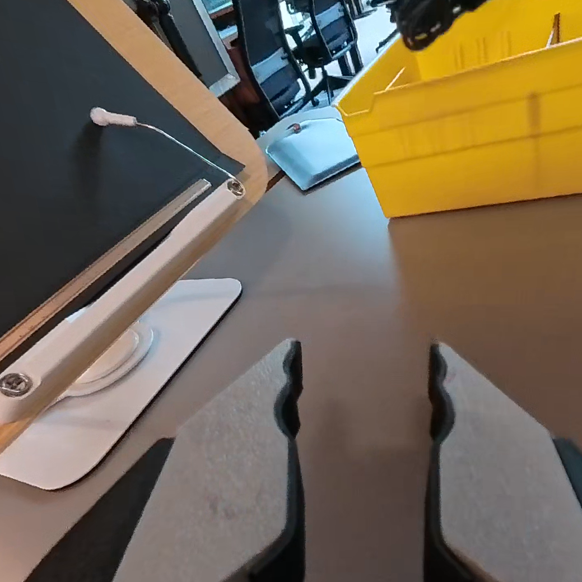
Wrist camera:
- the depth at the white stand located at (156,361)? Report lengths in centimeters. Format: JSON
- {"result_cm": 38.4}
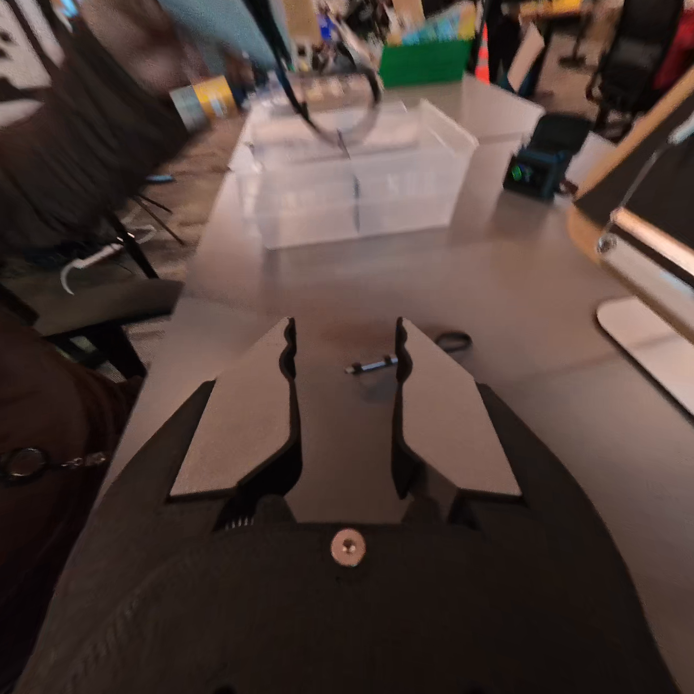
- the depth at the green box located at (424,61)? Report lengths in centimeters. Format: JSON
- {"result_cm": 94.3}
